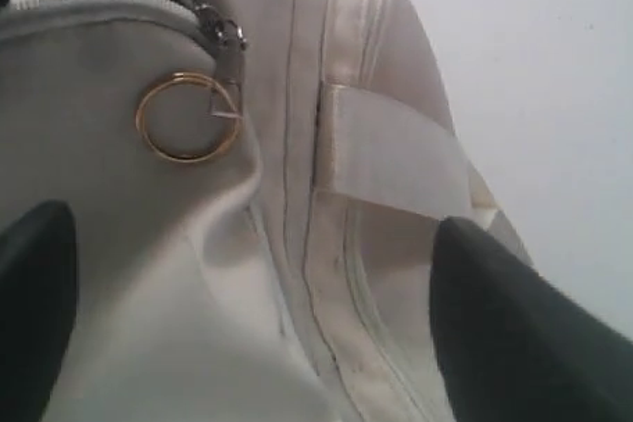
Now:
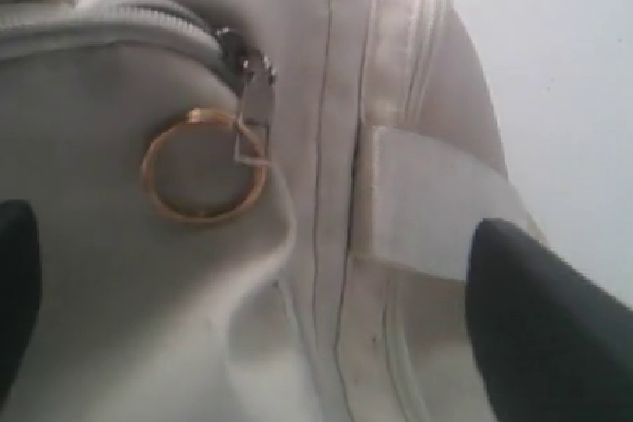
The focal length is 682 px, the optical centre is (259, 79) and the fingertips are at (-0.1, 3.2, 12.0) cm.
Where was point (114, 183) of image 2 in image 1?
[112, 133]
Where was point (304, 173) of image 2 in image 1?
[273, 123]
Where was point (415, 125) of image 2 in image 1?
[369, 85]
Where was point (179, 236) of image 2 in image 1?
[167, 174]
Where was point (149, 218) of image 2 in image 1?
[141, 160]
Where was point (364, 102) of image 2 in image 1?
[324, 65]
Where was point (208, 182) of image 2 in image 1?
[190, 130]
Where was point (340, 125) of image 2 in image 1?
[304, 84]
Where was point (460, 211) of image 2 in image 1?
[410, 157]
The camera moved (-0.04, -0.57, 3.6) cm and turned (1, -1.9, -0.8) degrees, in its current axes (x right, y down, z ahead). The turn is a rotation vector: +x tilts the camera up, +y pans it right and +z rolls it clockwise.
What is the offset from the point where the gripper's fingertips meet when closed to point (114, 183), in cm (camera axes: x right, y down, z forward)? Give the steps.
In image 1: (112, 133)
Lens distortion: small
Corrected for the turn = (112, 133) rotated by (-1, 1.9, 0.8) degrees = (134, 143)
Shift in y = 143 − 183 = -40 px
Pixels from centre = 143 − 79 = 64 px
Depth = (focal length × move down − pixels from centre × move ahead) / shift = (682 × (-0.57) − 64 × 3.6) / (-40) = (-388.74 − 230.4) / (-40) = -619.14 / (-40) = 15.5 cm
Right of the camera = (x − centre x) × depth / focal length = (114 − 259) × 15.5 / 682 = -3.3 cm
Down from the camera = (y − centre y) × depth / focal length = (183 − 79) × 15.5 / 682 = 2.4 cm
From the fingertips = (right, down, depth) − fingertips = (-3.3, 2.4, 15.5) − (-0.1, 3.2, 12.0) = (-3.2, -0.8, 3.5) cm
Would closing now pinch that exact spot? no
